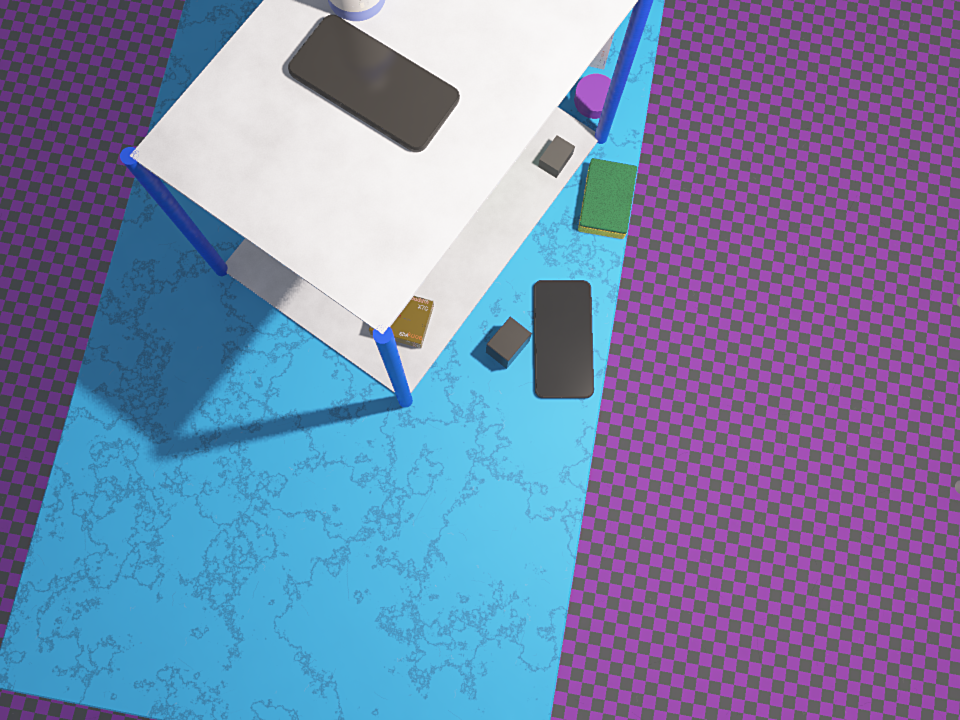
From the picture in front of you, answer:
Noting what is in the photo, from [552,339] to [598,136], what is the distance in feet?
0.875

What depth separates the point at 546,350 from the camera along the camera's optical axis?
1.119 meters

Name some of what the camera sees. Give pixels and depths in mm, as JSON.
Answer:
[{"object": "cylinder", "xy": [591, 95], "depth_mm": 1179}, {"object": "phone", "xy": [374, 83], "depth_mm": 837}]

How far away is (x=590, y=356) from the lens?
1.118 metres

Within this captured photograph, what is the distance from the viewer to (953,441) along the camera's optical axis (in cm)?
185.1

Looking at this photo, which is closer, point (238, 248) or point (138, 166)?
point (138, 166)

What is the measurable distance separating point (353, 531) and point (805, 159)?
137.4 cm

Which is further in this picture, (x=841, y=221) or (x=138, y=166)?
(x=841, y=221)

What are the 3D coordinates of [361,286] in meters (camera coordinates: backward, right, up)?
(-0.804, -0.102, 0.063)

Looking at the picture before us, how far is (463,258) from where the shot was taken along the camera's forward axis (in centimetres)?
114.5

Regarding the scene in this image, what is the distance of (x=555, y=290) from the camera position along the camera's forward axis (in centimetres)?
113.5

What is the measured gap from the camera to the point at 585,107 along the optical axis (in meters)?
1.175

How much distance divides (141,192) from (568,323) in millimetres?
553

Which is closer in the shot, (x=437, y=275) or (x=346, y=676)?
(x=346, y=676)

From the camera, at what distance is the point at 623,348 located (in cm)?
188.1

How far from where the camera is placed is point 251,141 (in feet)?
2.729

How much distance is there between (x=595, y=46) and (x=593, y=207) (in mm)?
302

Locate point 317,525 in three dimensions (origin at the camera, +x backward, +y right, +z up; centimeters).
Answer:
(-107.8, -18.7, -19.0)
